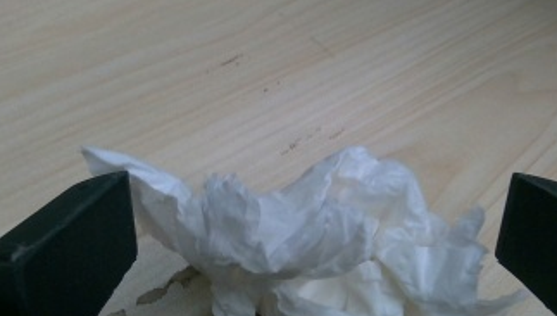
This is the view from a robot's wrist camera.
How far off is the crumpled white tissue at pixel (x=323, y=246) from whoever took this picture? Close to 3.0 inches.
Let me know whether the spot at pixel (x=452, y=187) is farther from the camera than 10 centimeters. yes
